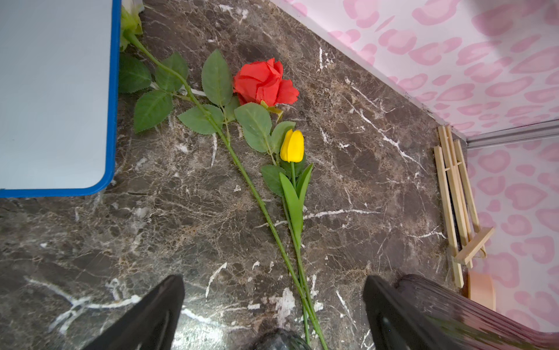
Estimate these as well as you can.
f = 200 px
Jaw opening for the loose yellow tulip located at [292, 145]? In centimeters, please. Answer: 3.1 centimeters
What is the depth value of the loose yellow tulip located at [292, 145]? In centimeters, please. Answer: 27.6 centimeters
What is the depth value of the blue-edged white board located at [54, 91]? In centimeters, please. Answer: 16.3 centimeters
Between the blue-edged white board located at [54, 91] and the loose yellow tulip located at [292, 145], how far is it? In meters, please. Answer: 0.240 meters
